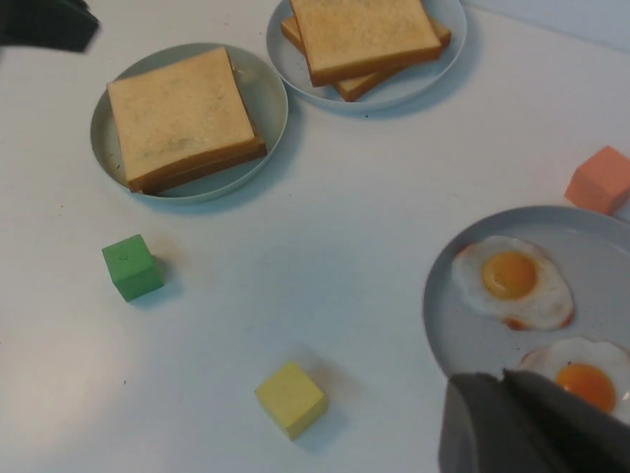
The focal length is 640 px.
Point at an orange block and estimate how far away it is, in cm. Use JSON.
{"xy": [607, 178], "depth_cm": 47.5}
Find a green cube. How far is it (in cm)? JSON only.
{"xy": [128, 259], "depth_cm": 51.1}
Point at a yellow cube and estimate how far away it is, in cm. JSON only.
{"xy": [292, 398], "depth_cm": 43.4}
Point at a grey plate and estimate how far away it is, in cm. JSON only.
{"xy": [619, 271], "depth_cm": 47.2}
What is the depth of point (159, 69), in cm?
60.1
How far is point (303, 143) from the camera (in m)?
0.587
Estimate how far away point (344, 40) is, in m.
0.587
